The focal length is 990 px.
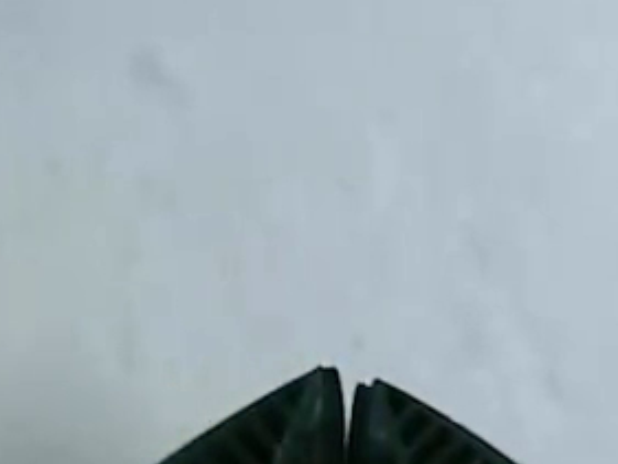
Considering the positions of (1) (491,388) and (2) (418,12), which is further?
(2) (418,12)

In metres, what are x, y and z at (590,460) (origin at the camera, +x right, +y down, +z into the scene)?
(0.061, 0.050, 0.211)

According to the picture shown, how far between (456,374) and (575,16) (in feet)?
0.339

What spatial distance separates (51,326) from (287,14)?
10.0cm

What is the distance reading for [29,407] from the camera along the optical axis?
22.8 cm

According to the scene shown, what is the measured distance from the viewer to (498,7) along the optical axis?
0.262 m

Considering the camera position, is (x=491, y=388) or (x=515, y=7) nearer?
(x=491, y=388)

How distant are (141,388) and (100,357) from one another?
0.013 metres

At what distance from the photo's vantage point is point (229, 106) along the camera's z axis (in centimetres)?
25.6

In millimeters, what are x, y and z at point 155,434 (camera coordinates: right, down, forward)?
(-34, 45, 223)

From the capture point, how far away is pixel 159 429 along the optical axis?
223mm

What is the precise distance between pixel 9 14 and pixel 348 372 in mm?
133

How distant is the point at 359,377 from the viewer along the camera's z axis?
0.223 m

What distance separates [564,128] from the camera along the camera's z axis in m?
0.245

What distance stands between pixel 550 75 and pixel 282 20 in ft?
0.235

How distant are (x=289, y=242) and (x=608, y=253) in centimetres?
7.6

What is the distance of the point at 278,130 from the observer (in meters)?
0.252

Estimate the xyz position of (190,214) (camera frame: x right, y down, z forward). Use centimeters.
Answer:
(-2.9, -0.4, 24.5)

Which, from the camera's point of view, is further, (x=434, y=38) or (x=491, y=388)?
(x=434, y=38)

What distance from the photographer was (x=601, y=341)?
221 mm

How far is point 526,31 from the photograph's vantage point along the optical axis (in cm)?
25.8
